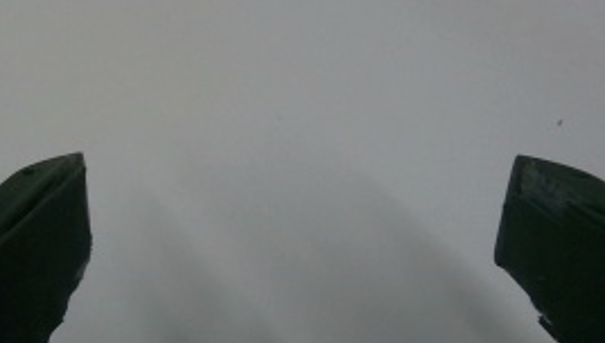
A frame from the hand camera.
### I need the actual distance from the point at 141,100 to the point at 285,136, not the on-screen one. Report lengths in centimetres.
6.5 cm.

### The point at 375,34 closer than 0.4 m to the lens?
Yes.

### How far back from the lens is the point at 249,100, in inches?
8.4 in.

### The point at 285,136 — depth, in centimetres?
20.4 cm.

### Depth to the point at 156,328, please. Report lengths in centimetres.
15.2 cm.

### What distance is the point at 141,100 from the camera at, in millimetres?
207 mm.

